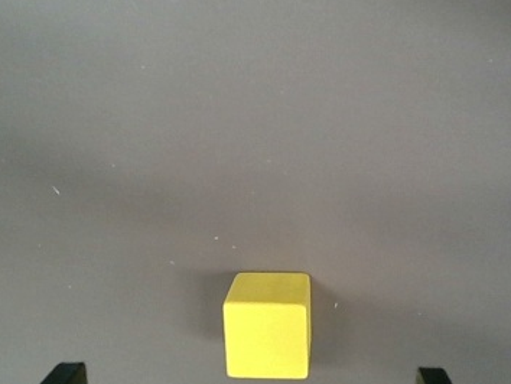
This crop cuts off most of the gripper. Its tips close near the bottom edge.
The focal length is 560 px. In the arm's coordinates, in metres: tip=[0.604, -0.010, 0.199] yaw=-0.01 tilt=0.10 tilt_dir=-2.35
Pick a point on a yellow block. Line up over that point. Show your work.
Yellow block: at (266, 308)
Spot straight below the gripper: (295, 211)
Gap right in the picture ~ -0.016 m
Gap up in the picture ~ -0.047 m
Picture right, in the arm's axes = (cos(yaw), sin(yaw)) = (cos(-0.01), sin(-0.01)) = (1.000, -0.010)
Picture up, in the arm's axes = (-sin(yaw), cos(yaw)) = (0.010, 1.000)
Move = gap right * picture right + gap up * picture up = -0.016 * (1.000, -0.010) + (-0.047) * (0.010, 1.000) = (-0.016, -0.047) m
New position = tip + move = (0.604, -0.010) + (-0.016, -0.047) = (0.588, -0.057) m
Distance to move = sqrt((-0.016)**2 + (-0.047)**2) = 0.050 m
Already lined up (within 0.02 m)? 0.050 >= 0.02, so no
